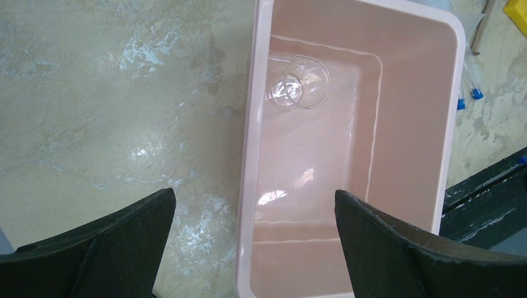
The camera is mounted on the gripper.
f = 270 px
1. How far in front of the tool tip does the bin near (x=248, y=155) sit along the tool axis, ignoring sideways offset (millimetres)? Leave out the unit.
61
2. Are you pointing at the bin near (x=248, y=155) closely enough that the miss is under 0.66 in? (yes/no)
No.
